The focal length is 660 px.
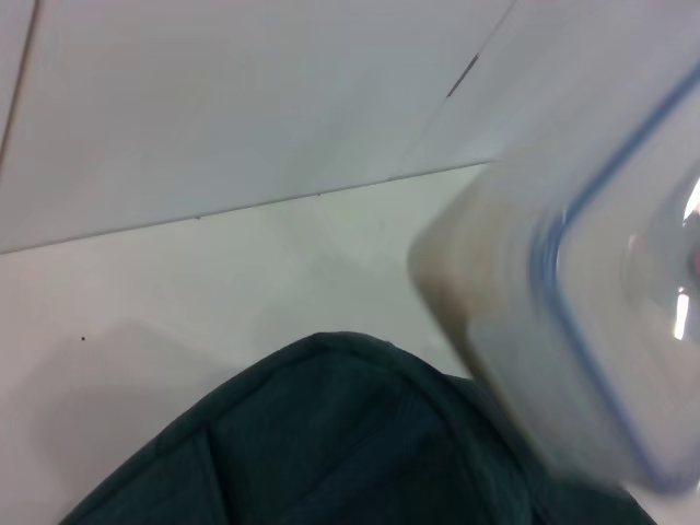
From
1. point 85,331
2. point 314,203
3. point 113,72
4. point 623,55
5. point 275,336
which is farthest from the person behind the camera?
point 623,55

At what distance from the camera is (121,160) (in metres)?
0.384

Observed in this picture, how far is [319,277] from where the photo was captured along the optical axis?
0.512m

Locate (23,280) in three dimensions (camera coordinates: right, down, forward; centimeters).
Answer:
(-18.1, 0.8, 38.1)

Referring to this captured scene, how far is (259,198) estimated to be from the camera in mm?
521

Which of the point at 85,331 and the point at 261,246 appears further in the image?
the point at 261,246

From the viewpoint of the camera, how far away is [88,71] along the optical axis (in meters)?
0.319

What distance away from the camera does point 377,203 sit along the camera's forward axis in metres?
0.621

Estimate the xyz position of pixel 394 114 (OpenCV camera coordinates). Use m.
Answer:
(0.042, -0.125, 0.549)

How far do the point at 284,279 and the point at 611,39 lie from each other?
0.487m

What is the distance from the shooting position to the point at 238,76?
0.388 metres

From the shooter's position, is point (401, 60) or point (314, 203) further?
point (314, 203)

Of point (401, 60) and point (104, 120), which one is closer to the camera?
point (104, 120)

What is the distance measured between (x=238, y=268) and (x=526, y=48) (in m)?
0.340

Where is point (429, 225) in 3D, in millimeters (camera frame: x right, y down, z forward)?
(83, -39, 643)

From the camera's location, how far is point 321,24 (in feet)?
1.304

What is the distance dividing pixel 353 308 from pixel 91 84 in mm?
255

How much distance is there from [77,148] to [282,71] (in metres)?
0.131

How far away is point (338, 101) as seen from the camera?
0.479 m

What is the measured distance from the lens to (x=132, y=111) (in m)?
0.358

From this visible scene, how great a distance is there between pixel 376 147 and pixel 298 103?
0.142 metres

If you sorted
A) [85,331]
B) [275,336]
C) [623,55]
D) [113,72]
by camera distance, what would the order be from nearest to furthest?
[113,72] → [85,331] → [275,336] → [623,55]

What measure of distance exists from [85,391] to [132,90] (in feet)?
0.525
